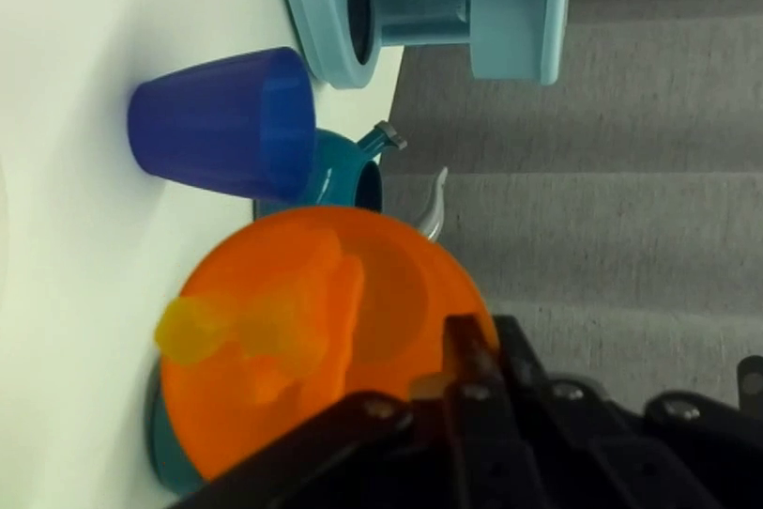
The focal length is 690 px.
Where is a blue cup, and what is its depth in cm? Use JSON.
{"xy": [221, 117], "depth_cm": 32.6}
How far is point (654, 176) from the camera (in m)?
1.032
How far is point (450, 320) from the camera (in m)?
0.165
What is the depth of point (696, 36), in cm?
114.7
